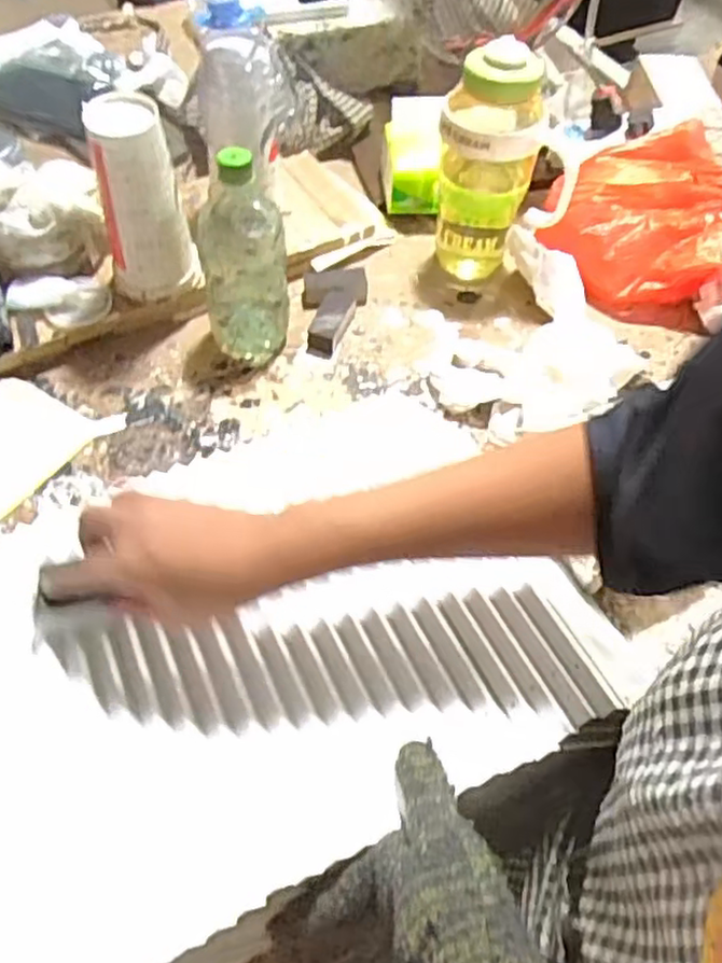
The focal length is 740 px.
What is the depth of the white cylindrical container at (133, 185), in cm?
68.4
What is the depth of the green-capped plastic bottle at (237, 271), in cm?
69.0
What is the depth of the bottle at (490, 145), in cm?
75.8
